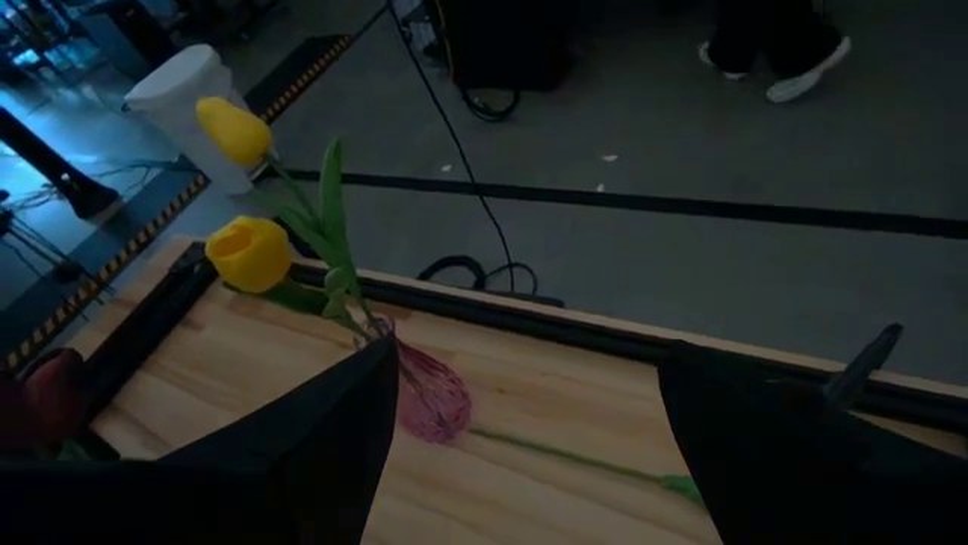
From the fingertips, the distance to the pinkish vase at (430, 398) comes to 344mm.
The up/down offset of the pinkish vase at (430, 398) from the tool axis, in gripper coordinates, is 200mm down.
